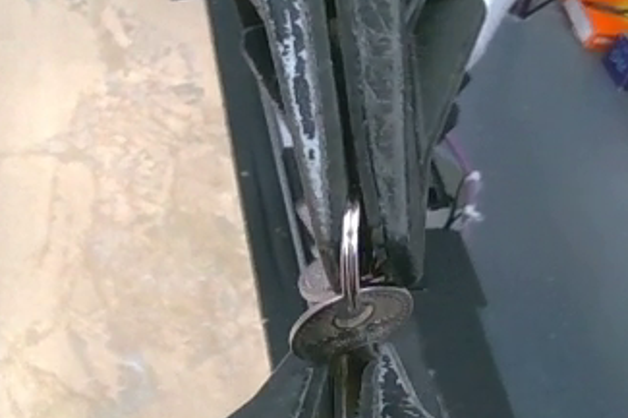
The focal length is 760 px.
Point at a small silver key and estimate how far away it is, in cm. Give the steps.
Pixel: (331, 328)
Edges: (291, 342), (411, 300)
Span in pixels = √((411 − 291)² + (342 − 300)²) = 127 px
Physical span ≈ 2.1 cm
Distance from the camera = focal length × physical span ÷ span in pixels = 760 × 2.1 ÷ 127 = 12.6 cm
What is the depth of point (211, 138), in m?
0.549
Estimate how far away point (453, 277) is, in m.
0.543
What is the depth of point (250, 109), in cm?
58.1
